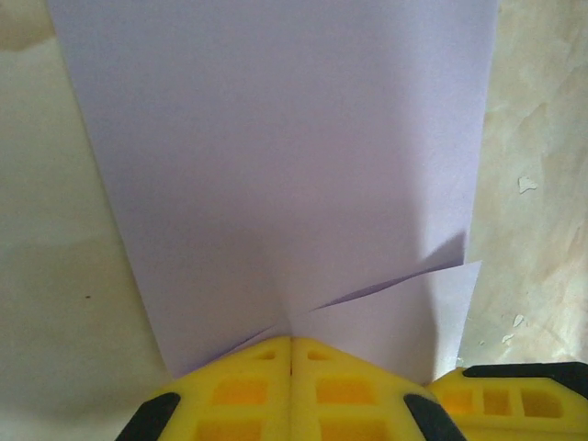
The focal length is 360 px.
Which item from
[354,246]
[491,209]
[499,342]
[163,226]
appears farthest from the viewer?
[499,342]

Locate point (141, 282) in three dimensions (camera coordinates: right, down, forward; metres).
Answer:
(-0.028, 0.011, 0.069)

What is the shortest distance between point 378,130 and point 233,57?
0.04 meters

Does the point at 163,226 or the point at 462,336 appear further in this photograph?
the point at 462,336

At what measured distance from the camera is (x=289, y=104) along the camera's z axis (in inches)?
3.01

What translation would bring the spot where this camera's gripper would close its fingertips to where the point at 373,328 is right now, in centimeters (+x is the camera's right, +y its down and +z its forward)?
(2.5, -0.2, 1.6)

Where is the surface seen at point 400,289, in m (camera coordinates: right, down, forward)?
(0.035, 0.021, 0.112)

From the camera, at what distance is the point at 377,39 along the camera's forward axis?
8.4cm

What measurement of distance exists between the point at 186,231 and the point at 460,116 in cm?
8.8

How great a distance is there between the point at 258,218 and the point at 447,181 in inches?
2.65

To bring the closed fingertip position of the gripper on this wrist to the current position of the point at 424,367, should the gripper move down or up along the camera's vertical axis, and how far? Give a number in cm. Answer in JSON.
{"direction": "down", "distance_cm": 1.8}

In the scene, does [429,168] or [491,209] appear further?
[491,209]

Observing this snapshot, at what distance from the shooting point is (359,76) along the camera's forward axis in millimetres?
84

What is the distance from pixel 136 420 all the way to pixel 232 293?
3.1 centimetres

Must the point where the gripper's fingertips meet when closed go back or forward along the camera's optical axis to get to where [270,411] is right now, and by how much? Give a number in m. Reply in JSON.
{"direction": "back", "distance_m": 0.034}

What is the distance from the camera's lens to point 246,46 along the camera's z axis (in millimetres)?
68

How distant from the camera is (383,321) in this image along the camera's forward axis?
11.1cm

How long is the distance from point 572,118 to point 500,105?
58 mm

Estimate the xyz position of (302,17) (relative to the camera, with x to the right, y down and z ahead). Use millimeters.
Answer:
(3, -42, 73)

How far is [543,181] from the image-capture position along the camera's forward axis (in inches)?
5.91

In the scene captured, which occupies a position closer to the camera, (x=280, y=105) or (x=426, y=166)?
(x=280, y=105)

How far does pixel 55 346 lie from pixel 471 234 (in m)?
0.13

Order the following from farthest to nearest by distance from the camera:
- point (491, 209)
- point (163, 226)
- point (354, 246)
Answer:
point (491, 209), point (354, 246), point (163, 226)

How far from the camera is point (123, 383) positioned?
0.07 meters

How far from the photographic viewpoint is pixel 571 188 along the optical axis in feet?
0.55

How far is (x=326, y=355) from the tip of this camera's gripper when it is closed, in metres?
0.02

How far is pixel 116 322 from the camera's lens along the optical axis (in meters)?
0.07
